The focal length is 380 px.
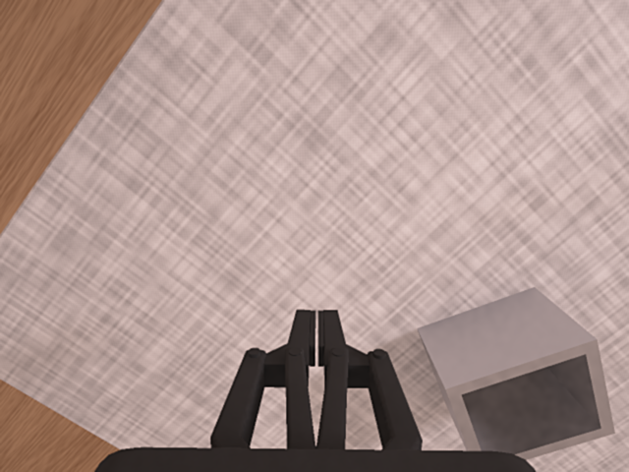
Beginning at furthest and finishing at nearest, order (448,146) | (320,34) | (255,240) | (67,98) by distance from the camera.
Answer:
(67,98), (255,240), (448,146), (320,34)

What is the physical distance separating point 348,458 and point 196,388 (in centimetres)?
27.6

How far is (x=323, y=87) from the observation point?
241mm

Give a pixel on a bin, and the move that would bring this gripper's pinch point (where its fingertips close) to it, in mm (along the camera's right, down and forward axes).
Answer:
(525, 400), offset (158, 85, 110)

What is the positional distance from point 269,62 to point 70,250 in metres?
0.193

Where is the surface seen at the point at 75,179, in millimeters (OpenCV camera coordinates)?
(-162, -38, 258)

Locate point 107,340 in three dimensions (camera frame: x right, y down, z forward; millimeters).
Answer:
(-163, 82, 302)

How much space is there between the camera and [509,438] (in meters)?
0.269

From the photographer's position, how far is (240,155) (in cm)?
25.5

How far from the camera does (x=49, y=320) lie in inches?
11.60

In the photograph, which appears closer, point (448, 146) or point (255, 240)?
point (448, 146)

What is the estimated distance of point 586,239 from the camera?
0.278 metres

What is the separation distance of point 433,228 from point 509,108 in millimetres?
91

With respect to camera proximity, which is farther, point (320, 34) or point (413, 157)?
point (413, 157)

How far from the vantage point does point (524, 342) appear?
24.7cm

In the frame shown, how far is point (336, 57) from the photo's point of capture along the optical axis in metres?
0.235

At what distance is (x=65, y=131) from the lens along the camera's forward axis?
0.872 metres

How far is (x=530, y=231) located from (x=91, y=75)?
917mm
